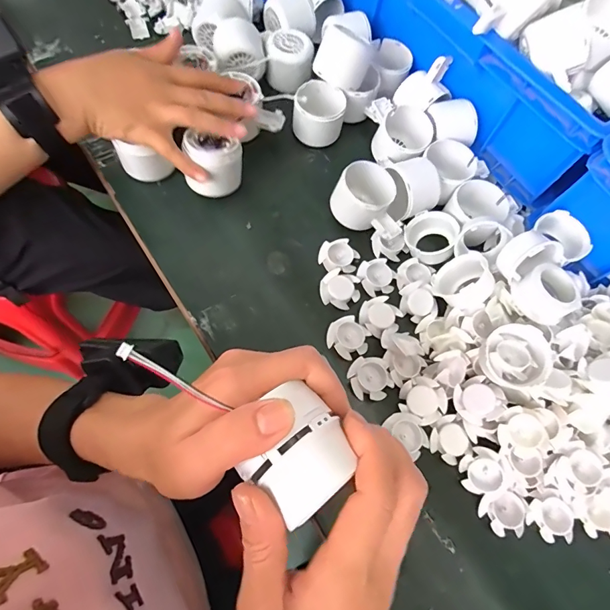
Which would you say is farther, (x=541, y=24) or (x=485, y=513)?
(x=541, y=24)

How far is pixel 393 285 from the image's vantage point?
413 millimetres

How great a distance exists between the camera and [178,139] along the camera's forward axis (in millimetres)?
401

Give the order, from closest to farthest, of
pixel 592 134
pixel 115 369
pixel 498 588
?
1. pixel 115 369
2. pixel 498 588
3. pixel 592 134

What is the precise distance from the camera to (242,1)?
0.48 meters

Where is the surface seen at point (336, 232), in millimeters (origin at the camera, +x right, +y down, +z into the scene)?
(35, -79, 434)

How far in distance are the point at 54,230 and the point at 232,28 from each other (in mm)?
380

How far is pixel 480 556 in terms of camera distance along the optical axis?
0.33 m

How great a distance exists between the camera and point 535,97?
392 millimetres

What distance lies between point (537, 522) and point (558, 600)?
58mm

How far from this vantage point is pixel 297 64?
481mm

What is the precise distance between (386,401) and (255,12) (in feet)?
1.74

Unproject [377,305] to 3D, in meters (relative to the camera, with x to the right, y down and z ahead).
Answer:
(0.073, 0.000, 0.402)

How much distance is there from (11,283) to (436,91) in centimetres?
65.5

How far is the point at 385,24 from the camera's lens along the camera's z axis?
0.51 metres

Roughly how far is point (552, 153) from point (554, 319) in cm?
18.4

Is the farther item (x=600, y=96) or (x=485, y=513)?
(x=600, y=96)

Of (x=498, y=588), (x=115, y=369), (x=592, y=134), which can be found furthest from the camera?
(x=592, y=134)

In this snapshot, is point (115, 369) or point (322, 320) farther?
point (322, 320)

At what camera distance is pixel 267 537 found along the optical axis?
0.18 m

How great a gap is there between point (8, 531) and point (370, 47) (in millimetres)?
527

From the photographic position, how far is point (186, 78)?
0.39 m

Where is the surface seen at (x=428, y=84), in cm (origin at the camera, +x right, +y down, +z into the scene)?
(14.3, -25.6, 46.3)
